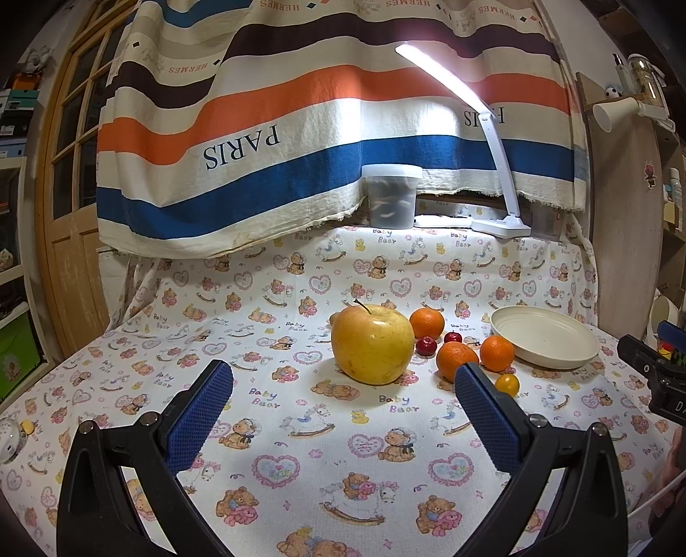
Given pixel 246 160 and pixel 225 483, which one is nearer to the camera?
pixel 225 483

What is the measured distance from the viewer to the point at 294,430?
19.7 cm

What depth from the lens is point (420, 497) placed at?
13.1cm

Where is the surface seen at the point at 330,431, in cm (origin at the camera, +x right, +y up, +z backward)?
(-0.9, -12.3, -19.8)

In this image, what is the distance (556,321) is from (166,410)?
51.9cm

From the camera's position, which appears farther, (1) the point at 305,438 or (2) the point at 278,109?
(2) the point at 278,109

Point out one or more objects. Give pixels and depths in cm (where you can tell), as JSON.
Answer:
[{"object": "small yellow-orange fruit", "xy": [507, 384], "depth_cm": 20.8}, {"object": "striped hanging cloth", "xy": [300, 142], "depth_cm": 34.3}, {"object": "door", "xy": [64, 214]}, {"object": "big yellow apple", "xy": [372, 344], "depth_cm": 24.2}, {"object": "empty cream plate", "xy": [545, 336], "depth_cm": 31.5}]

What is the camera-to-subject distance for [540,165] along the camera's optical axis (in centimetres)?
33.6

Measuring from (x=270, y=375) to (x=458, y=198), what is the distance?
48.7 cm

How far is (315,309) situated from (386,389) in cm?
20.4

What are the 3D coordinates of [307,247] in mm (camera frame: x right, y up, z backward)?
(-54, 60, -410)

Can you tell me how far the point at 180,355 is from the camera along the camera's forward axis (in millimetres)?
296

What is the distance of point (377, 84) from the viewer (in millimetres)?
380

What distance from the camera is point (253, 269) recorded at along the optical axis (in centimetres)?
42.0

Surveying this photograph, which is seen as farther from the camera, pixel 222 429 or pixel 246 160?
pixel 246 160

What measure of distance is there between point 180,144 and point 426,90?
42.9 centimetres

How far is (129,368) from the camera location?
0.850ft

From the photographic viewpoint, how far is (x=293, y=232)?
1.328ft
